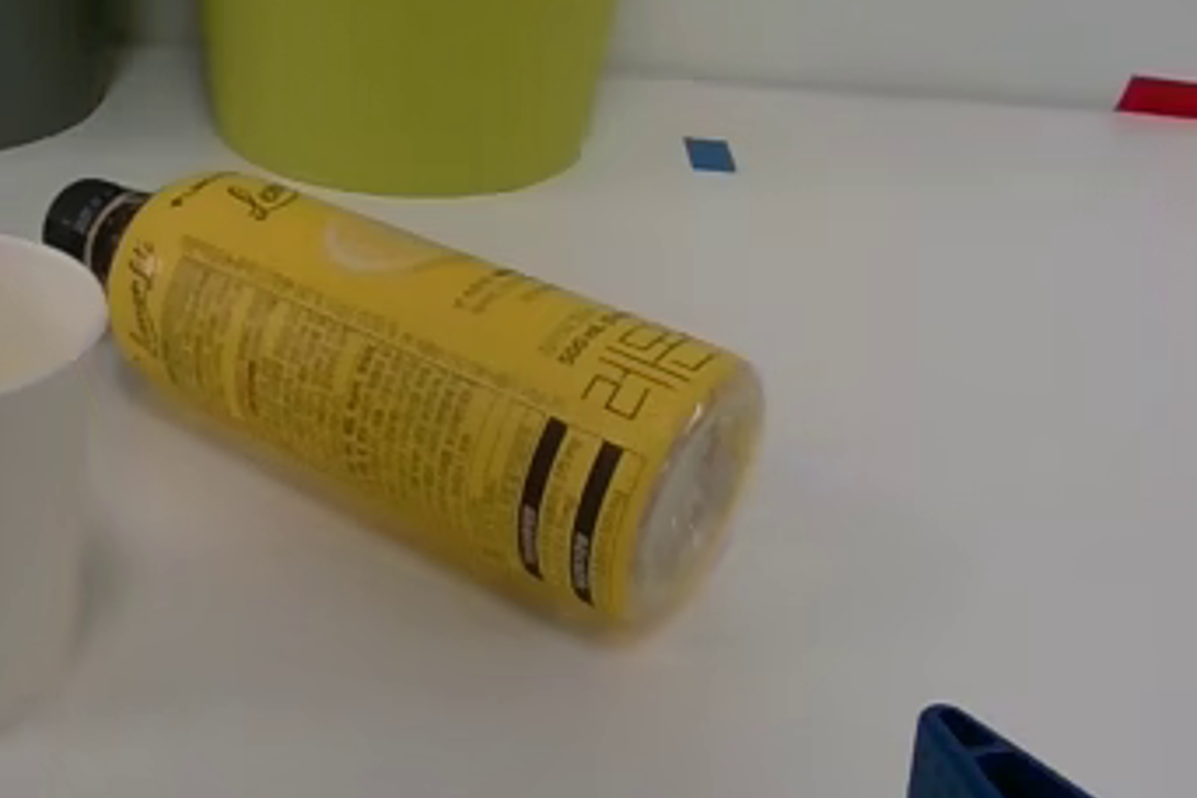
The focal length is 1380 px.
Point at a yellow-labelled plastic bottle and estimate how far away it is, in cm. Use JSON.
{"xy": [537, 442], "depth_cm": 28.9}
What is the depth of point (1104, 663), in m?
0.312
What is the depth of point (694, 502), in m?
0.297
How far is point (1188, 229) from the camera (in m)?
0.549
